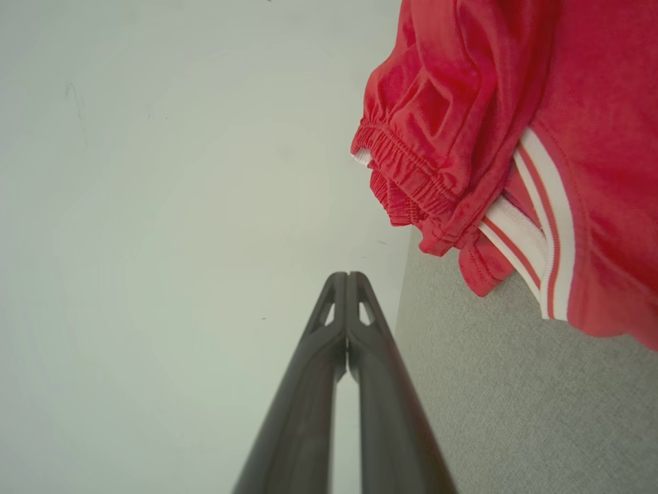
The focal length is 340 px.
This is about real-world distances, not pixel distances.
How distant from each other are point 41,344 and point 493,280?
0.934 m

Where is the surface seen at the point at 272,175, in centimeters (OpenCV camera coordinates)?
(-9.6, -12.2, 59.1)

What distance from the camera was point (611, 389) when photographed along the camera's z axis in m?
0.128

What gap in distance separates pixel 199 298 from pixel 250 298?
0.330 ft

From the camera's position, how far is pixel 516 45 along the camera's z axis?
0.379 feet

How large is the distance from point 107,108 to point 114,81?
0.146 feet

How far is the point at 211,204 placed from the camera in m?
0.616

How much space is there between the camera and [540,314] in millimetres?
168

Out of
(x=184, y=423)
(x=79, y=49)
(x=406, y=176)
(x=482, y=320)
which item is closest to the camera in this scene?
(x=406, y=176)

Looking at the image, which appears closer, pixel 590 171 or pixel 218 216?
pixel 590 171

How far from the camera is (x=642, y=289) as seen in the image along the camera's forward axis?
0.097 meters

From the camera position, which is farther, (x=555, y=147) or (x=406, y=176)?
(x=406, y=176)

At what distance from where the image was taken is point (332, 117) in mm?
544

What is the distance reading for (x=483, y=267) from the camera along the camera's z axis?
19.4cm

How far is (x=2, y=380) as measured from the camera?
0.744 m

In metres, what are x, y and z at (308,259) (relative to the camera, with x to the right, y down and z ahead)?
(-0.039, 0.024, 0.662)

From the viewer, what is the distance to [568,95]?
0.394 ft

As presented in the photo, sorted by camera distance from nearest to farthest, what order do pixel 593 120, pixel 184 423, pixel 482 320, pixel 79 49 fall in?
pixel 593 120 → pixel 482 320 → pixel 79 49 → pixel 184 423

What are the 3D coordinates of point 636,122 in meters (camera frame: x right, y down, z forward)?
(0.101, -0.041, 0.099)

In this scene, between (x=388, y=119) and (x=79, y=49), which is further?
(x=79, y=49)

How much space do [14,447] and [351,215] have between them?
953 millimetres

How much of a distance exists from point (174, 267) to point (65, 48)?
380 millimetres

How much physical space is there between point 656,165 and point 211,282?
686mm
